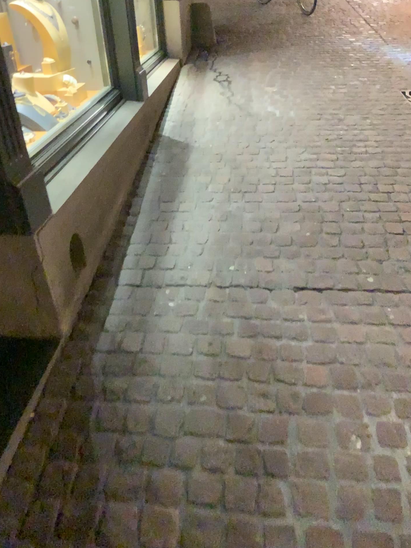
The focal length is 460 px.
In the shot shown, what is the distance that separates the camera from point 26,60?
10.0 ft

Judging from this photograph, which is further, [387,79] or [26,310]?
[387,79]

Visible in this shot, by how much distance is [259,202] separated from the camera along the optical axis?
2558 mm

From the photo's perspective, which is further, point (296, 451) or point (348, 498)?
point (296, 451)

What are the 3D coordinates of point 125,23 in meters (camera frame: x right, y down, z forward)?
(-0.52, -1.64, 2.99)

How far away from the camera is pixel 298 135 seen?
10.8 ft

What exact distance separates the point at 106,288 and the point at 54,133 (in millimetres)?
852

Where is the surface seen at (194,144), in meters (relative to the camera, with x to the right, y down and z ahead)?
(-0.08, -0.91, 3.24)

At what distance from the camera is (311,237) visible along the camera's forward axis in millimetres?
2276

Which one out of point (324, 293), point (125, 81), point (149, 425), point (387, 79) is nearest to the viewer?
point (149, 425)

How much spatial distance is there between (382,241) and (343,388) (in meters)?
0.93

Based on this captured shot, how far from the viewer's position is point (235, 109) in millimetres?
3774

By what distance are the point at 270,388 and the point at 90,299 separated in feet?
2.89

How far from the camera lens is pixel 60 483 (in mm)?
1327

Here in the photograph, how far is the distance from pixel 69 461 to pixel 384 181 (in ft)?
7.34

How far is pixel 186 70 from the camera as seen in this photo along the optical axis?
4.78 meters

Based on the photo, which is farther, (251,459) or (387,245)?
(387,245)

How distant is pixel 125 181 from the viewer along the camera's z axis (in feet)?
8.87

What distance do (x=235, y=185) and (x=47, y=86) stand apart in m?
1.33

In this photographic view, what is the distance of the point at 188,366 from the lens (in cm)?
166

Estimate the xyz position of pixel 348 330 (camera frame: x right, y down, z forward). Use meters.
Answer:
(0.55, 0.21, 1.77)

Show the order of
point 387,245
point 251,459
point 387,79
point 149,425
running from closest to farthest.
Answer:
1. point 251,459
2. point 149,425
3. point 387,245
4. point 387,79

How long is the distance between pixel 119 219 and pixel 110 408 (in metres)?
1.23
